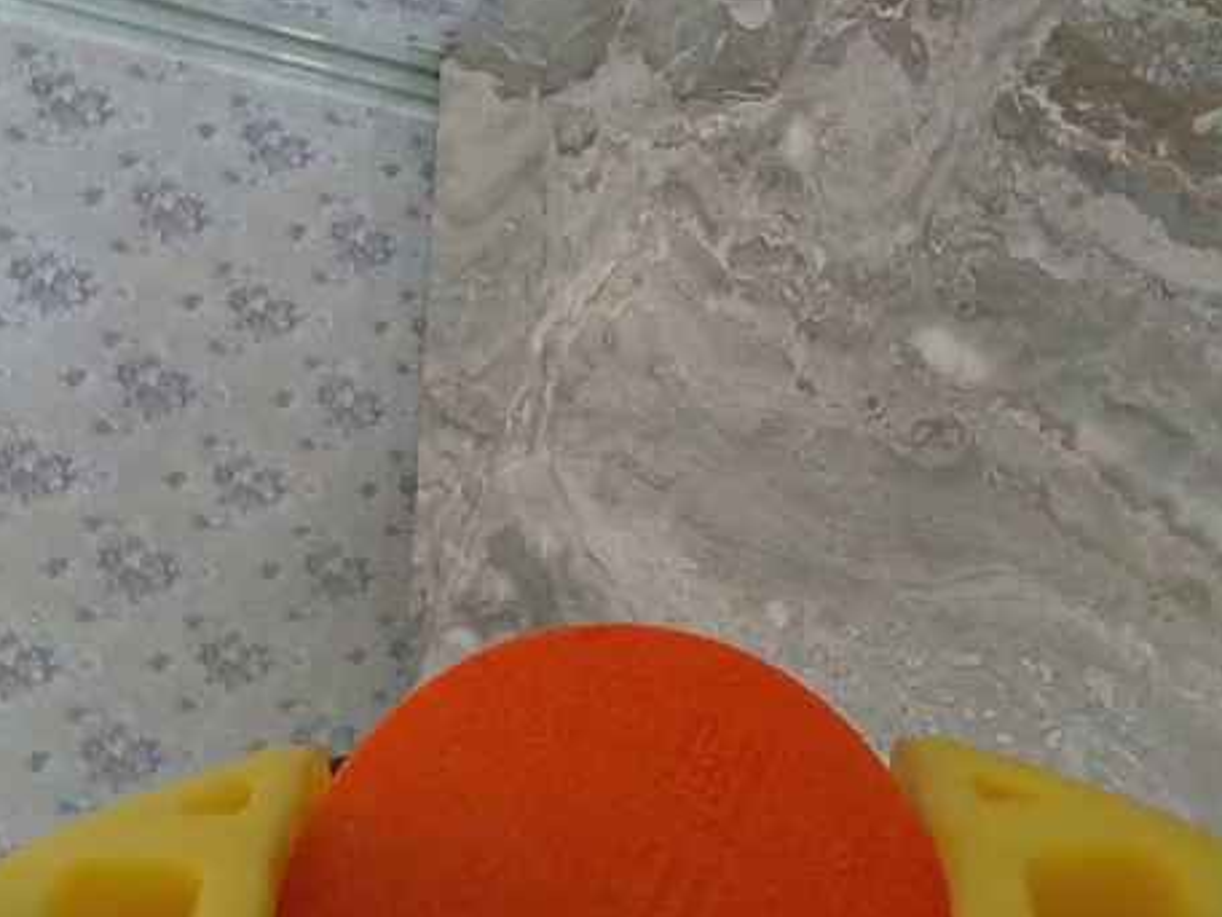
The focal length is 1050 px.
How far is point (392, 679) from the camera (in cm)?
73.5
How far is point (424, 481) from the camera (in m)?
0.675
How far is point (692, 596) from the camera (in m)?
0.419
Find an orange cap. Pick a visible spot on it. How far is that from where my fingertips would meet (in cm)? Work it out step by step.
Where the fingertips would meet: pixel (605, 805), depth: about 9.3 cm
Orange cap: pixel (609, 837), depth: about 7.3 cm
Forward = object depth - fingertip depth = 7.3 - 9.3 = -2.0 cm
Right of the fingertips: about 0.0 cm
Down from the fingertips: about -0.5 cm
Total distance = sqrt(forward^2 + right^2 + down^2) = sqrt((-2.0)^2 + 0.0^2 + (-0.5)^2) = 2.1 cm
